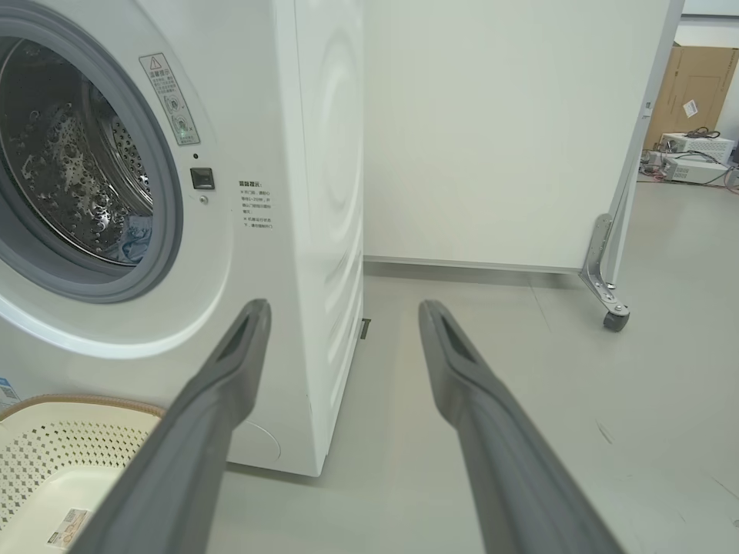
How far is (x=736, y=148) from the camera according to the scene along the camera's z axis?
202.7 centimetres

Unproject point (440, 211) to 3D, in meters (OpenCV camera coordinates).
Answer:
(0.169, -0.157, 0.938)

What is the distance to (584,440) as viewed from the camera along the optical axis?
0.624m

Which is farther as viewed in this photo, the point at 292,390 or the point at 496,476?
the point at 292,390

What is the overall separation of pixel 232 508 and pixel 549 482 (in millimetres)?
567

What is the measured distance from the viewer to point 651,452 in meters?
0.608

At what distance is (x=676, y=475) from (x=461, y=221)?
0.605m

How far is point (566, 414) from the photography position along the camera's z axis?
2.191 feet

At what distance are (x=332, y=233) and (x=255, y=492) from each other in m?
0.384

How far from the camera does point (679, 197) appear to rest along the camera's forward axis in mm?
1654

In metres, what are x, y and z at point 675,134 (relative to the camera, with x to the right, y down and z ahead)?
(1.742, -0.817, 2.279)

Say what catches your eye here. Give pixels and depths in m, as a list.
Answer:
- cardboard box (696, 92): 2.259 m

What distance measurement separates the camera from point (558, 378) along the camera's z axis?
74.2cm

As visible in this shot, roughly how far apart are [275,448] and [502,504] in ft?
1.631

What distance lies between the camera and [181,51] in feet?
0.895

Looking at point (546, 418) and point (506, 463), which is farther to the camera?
point (546, 418)

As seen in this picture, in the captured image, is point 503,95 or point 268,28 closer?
point 268,28

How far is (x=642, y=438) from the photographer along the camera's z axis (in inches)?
24.78
